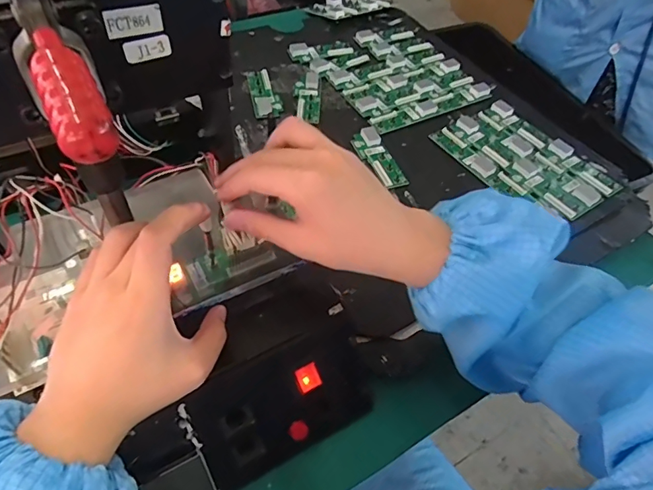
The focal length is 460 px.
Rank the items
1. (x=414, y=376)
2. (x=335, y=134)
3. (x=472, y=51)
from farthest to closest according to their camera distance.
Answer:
(x=472, y=51) → (x=335, y=134) → (x=414, y=376)

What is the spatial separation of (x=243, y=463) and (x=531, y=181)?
450mm

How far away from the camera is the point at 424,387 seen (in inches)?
16.18

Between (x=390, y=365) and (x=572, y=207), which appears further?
(x=572, y=207)

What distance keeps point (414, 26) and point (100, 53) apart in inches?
25.69

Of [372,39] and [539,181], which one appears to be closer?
[539,181]

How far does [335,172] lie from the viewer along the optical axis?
0.922ft

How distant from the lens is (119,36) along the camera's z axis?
0.257 metres

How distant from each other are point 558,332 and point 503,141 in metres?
0.357

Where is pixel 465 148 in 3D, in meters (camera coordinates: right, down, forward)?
(0.180, -0.124, 0.595)

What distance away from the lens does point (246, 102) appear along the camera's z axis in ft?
2.024

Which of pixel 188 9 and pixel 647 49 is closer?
pixel 188 9

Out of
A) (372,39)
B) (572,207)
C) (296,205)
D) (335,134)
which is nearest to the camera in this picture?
(296,205)

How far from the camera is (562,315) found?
0.318 m

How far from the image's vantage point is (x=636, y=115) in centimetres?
101.6

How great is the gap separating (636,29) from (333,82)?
64.7 centimetres

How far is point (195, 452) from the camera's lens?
32.8 cm

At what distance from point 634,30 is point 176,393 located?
3.420 ft

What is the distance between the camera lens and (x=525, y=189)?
556 millimetres

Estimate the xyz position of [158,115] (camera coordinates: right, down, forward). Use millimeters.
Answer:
(-182, -141, 501)

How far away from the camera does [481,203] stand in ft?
1.029

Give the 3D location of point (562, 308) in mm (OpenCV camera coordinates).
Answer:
(163, 44, 317)

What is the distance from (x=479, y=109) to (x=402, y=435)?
46.5cm
